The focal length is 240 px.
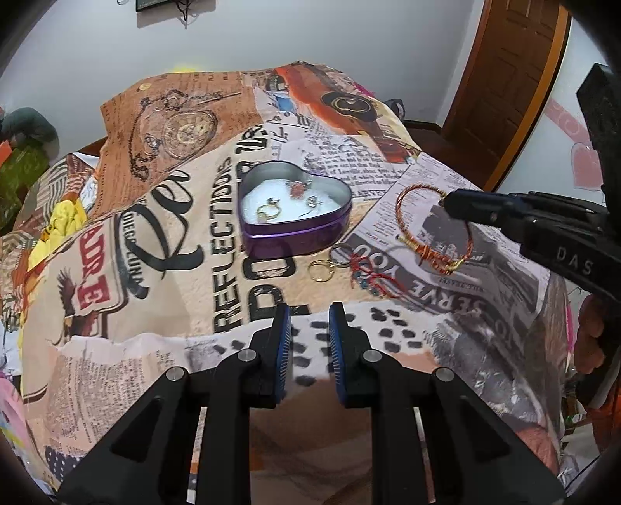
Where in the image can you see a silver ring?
(341, 254)

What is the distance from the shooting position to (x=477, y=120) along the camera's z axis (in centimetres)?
137.4

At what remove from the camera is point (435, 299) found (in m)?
0.17

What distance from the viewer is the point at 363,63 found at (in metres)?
1.20

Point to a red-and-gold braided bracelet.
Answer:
(434, 229)

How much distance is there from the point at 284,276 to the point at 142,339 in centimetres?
11.8

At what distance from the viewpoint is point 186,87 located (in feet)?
1.37

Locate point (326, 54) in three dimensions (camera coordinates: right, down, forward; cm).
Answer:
(9.6, -119.2, 108.8)

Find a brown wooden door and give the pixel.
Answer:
(504,85)

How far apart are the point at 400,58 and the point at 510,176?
1.12m

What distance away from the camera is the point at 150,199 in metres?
0.22

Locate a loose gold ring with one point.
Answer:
(320,270)

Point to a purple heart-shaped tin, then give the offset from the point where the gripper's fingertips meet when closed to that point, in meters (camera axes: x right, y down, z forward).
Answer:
[295, 229], offset (-0.011, -0.050, 0.042)

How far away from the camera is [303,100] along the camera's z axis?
0.56m

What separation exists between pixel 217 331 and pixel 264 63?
1.44 m

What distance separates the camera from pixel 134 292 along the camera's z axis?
6.75 inches

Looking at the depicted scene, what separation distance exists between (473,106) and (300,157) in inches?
79.19

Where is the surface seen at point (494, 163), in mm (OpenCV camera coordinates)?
(1441, -679, 1371)

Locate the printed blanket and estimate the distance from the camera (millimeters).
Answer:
(163, 272), 187 millimeters

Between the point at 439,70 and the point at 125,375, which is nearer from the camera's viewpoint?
the point at 125,375

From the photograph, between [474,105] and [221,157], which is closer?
[221,157]

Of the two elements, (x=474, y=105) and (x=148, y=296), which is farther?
(x=474, y=105)

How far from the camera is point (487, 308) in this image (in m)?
0.14
